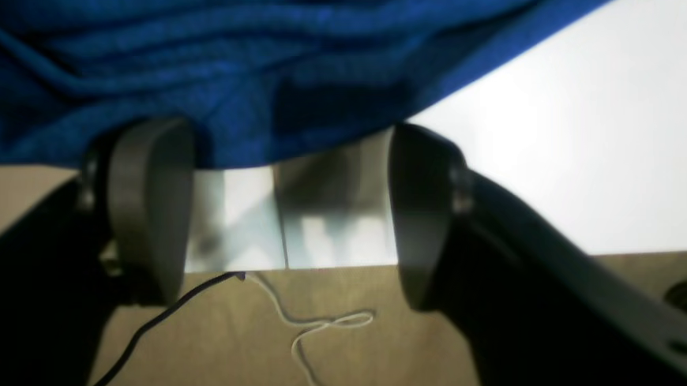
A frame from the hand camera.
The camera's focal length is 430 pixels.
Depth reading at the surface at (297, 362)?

~1174 millimeters

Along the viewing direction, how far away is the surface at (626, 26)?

~141 millimeters

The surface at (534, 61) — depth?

~142 millimeters

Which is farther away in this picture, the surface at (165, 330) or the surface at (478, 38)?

the surface at (165, 330)

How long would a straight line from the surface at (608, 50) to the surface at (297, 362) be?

~1167 millimeters

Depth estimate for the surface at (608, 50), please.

~143 millimeters

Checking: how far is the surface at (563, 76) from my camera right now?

~144 millimeters

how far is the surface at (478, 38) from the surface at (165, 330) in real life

~1171 millimeters

